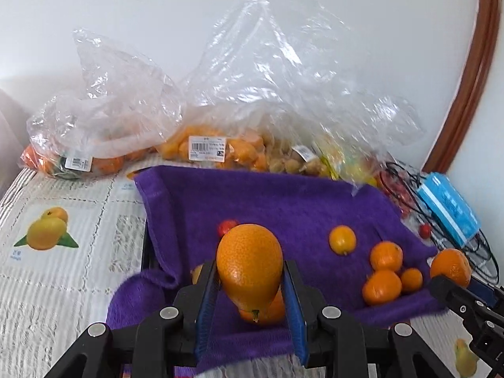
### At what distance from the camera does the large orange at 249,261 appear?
about 10.4 cm

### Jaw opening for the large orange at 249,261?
about 3.6 cm

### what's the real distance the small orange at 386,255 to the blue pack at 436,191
about 26.2 cm

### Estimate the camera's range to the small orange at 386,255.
about 24.9 cm

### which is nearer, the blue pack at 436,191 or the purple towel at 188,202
the purple towel

